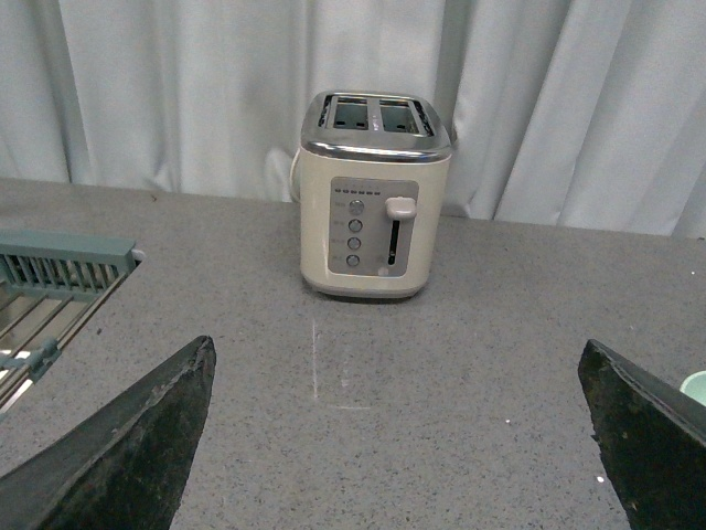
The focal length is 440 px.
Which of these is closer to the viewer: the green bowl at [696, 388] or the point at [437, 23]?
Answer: the green bowl at [696, 388]
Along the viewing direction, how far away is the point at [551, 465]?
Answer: 13.6 inches
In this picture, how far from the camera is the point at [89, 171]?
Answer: 28.8 inches
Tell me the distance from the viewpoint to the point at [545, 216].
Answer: 27.4 inches
